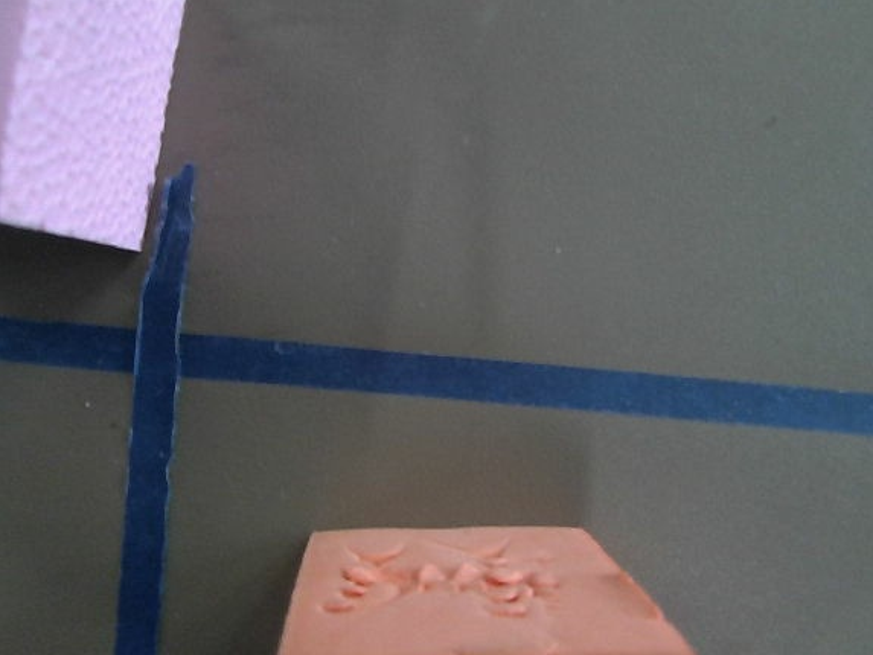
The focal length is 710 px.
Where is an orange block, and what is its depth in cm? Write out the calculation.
Location: (482, 607)
Endpoints: (288, 609), (660, 609)
Apparent span = 660 - 288 = 372 px
True span ≈ 6.2 cm
Distance = focal length * true span / apparent span = 710 * 6.2 / 372 = 11.8 cm
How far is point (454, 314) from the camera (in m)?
0.162
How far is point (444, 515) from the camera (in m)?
0.163
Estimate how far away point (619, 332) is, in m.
0.164
